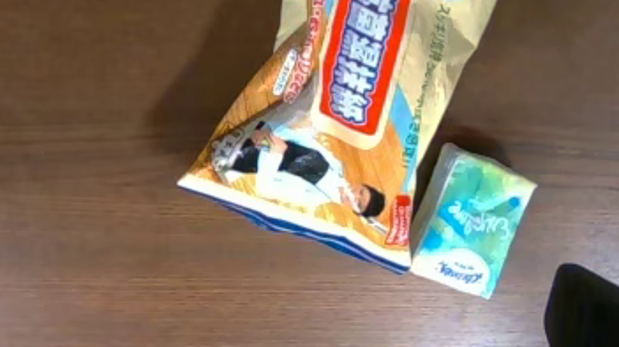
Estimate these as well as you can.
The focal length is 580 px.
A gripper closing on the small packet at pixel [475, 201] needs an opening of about 5.5 cm.
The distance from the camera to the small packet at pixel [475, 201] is 31.6 cm.
